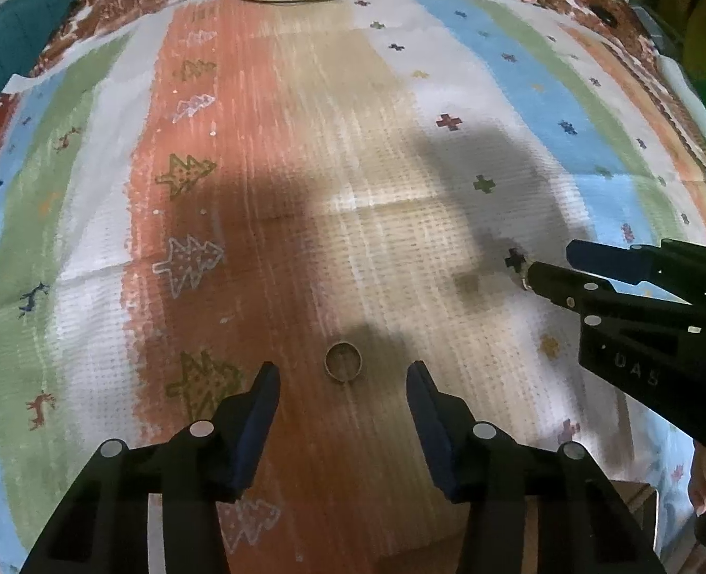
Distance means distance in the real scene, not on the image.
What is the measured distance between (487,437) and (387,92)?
0.776ft

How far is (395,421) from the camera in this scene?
0.14 m

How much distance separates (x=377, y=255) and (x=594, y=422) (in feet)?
0.58

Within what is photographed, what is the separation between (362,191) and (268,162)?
6.2 cm

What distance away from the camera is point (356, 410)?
14.3 cm

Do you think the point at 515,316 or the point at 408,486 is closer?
the point at 408,486

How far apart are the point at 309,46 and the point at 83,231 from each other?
0.802 ft

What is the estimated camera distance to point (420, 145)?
19.8 centimetres

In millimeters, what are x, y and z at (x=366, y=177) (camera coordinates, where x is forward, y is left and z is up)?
(186, -9, 66)

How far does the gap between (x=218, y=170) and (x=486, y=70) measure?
0.877ft

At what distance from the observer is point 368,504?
0.13 m

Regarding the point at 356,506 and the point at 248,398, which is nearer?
the point at 248,398

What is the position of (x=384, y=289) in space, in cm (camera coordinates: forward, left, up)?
(16.5, -1.6, -0.1)

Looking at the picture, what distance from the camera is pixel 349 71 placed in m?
0.22

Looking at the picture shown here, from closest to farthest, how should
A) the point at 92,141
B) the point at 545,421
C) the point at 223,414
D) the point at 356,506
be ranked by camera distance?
the point at 223,414, the point at 356,506, the point at 545,421, the point at 92,141

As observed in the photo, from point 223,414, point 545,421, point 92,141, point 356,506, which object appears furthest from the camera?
point 92,141

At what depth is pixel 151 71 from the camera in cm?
21.1

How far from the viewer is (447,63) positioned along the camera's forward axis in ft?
0.78

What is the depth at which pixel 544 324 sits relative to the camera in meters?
0.17

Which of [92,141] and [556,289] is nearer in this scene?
[556,289]

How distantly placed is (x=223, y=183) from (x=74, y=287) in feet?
0.40

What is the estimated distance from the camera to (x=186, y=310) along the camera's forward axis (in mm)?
150

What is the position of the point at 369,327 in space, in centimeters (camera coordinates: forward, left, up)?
(15.7, -0.8, -2.0)
